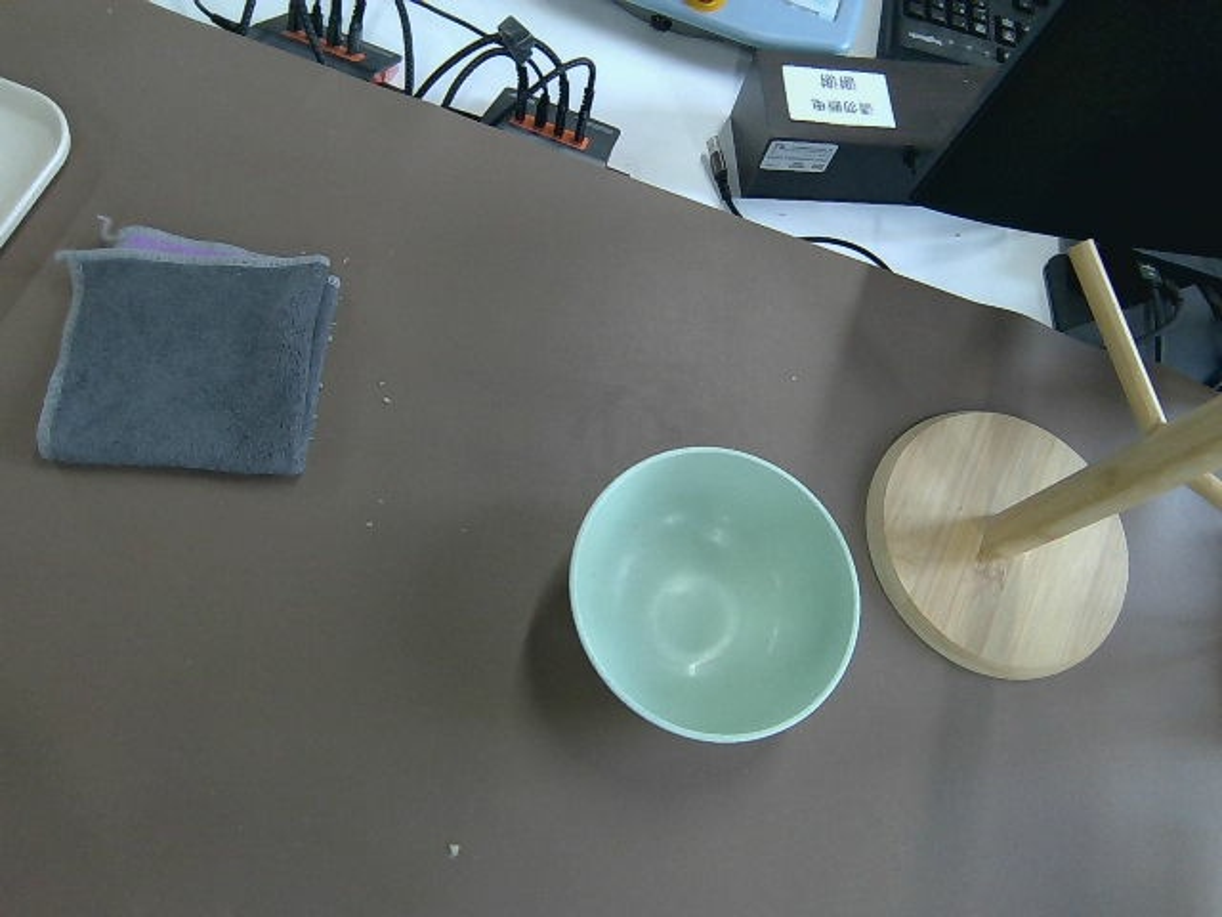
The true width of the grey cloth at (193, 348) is 12.6cm.
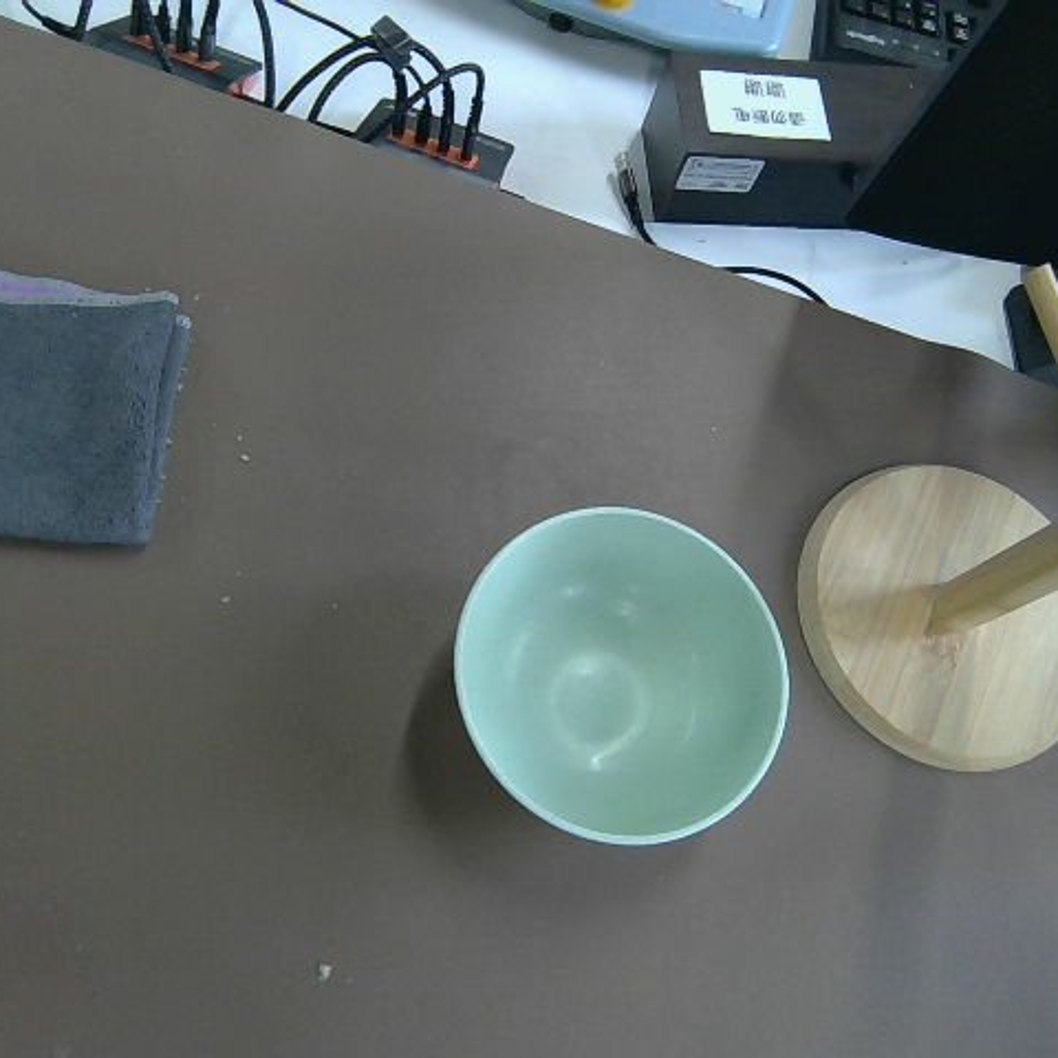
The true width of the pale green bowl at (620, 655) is 13.2cm.
